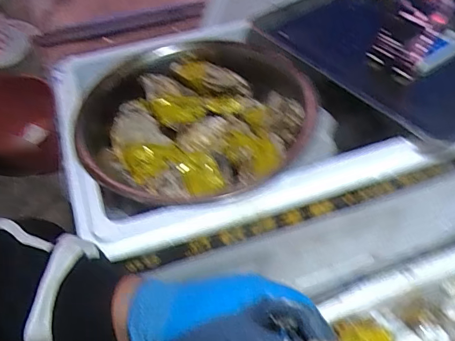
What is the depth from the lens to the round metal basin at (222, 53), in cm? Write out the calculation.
Edges: (74, 133), (318, 110)
True span across the view ≈ 34.2 cm
Apparent span = √((318 - 74)² + (133 - 110)²) = 245 px
Focal length ≈ 420 px
Depth = focal length · true span / apparent span = 420 · 34.2 / 245 = 58.6 cm
